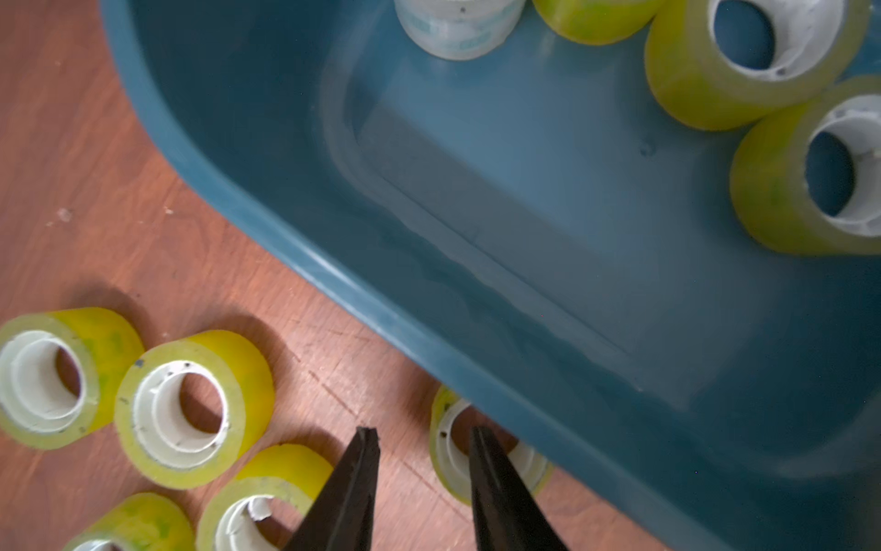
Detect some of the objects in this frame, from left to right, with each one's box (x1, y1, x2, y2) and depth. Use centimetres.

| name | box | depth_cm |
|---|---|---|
| yellow tape roll | [64, 493, 195, 551] | 11.6 |
| yellow tape roll | [115, 330, 274, 489] | 11.0 |
| yellow tape roll | [196, 444, 333, 551] | 10.8 |
| yellow tape roll | [429, 386, 553, 506] | 10.9 |

